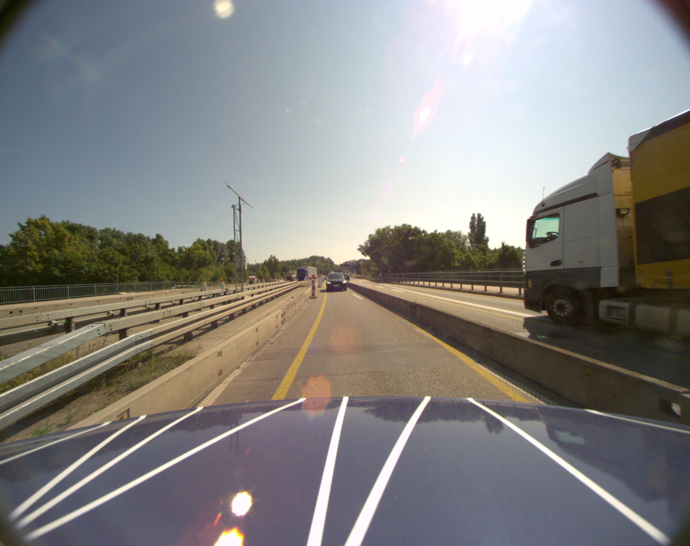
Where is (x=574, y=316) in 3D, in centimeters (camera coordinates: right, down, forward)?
(547, 98, 580)

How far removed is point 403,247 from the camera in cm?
4109

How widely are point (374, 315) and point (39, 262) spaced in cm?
4162

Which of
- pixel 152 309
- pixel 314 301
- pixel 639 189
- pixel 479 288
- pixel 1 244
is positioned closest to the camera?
pixel 639 189

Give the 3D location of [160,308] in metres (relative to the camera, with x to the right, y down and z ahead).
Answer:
(-6.44, 1.13, 8.40)

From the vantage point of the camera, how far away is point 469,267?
33.8m

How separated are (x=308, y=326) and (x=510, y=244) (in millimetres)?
39862

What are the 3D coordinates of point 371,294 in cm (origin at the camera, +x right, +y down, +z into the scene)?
(152, 116, 1478)

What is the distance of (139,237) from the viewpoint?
250 feet

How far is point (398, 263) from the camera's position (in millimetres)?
48144

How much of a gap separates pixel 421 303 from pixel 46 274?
39047 mm

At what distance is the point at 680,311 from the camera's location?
408 cm

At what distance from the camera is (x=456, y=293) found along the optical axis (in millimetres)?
15217

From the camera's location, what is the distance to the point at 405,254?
40.0m

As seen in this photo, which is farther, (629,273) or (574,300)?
(574,300)

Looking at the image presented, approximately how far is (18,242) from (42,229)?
10.2ft

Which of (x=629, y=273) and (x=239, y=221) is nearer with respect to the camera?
(x=629, y=273)

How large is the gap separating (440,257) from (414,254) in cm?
440

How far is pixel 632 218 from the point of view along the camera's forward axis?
456 centimetres

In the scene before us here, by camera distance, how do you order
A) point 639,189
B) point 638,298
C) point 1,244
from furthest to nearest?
point 1,244, point 638,298, point 639,189

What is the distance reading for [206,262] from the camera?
49.1 metres

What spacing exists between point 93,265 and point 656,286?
140 ft

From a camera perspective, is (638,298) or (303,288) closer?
(638,298)
